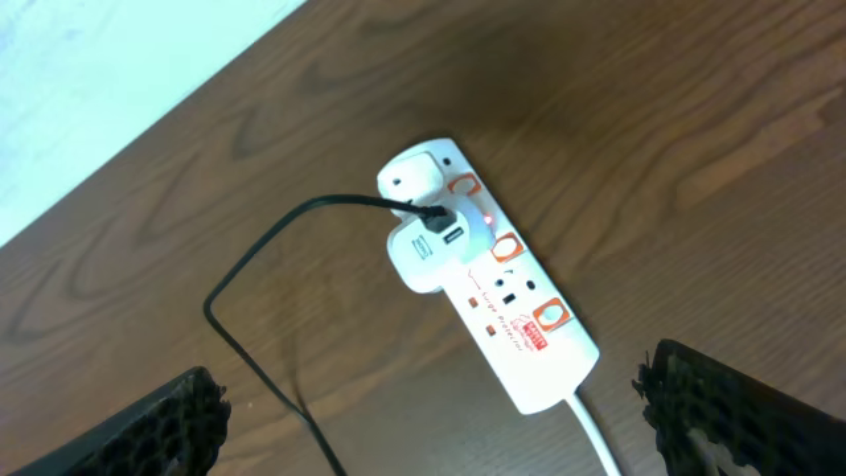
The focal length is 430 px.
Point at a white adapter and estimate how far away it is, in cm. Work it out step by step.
Location: (459, 253)
Edges: (473, 338), (552, 283)
Size in the image = sqrt((552 - 473)^2 + (338 - 283)^2) = 96 px
True size: about 6.7 cm
Distance from the camera = focal length * true size / size in the image = 430 * 6.7 / 96 = 30.0 cm
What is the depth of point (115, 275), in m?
0.43
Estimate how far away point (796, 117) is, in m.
0.29
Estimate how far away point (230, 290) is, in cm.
38.8
